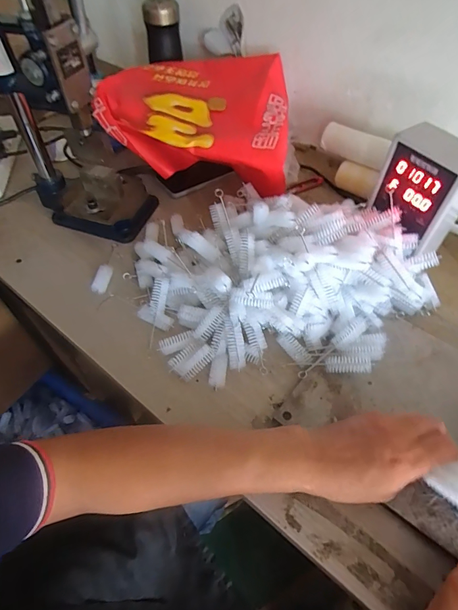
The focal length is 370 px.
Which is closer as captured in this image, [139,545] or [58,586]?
[58,586]

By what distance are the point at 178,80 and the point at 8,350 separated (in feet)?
2.120

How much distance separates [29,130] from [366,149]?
555 mm

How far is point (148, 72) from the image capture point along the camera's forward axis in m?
0.713

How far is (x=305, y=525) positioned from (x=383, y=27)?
2.419 feet

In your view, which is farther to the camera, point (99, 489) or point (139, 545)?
point (139, 545)

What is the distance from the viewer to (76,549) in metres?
0.438

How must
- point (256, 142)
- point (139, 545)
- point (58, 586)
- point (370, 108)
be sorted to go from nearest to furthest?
point (58, 586)
point (139, 545)
point (256, 142)
point (370, 108)

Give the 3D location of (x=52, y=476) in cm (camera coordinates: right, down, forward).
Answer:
(-16.1, 15.7, 34.1)

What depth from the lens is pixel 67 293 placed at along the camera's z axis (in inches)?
21.15

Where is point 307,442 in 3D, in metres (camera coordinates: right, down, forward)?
(0.075, 0.132, 0.358)

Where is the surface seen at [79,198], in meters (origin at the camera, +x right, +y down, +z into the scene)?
(-0.242, -0.172, 0.604)

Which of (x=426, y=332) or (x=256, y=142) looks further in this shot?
(x=256, y=142)

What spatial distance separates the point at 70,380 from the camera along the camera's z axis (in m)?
0.954

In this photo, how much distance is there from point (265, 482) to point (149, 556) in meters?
0.224

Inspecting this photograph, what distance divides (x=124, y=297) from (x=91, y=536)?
30.1cm

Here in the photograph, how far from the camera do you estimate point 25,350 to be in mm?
838

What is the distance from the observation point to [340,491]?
33.9cm

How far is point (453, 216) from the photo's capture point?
52.7 centimetres

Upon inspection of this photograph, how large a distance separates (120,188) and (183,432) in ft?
1.355

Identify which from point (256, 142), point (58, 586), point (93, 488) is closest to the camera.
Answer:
point (93, 488)

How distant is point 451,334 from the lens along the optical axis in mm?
509

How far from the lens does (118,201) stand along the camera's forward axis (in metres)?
0.617
